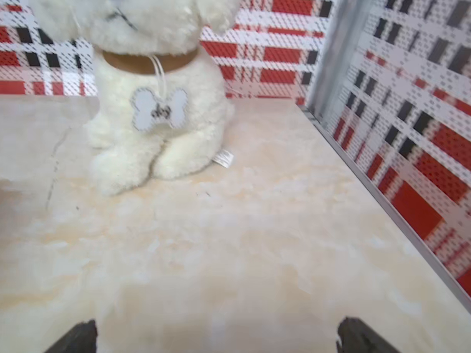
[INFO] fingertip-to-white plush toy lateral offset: Left 1.9 in
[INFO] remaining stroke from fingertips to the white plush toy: 5.4 in
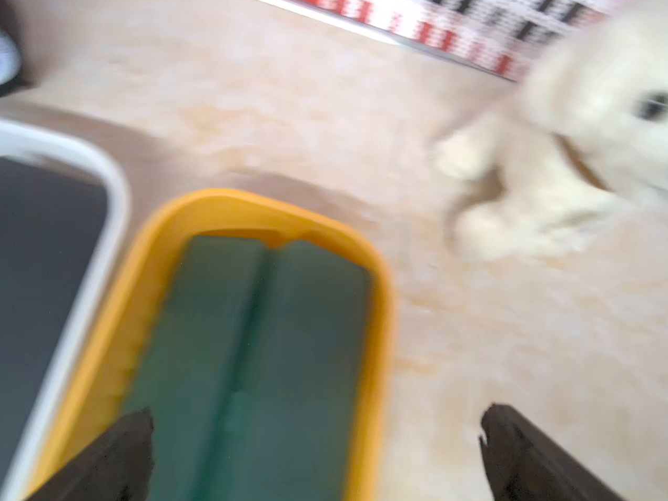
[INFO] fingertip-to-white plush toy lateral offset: Right 7.1 in
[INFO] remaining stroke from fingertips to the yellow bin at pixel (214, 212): 6.2 in
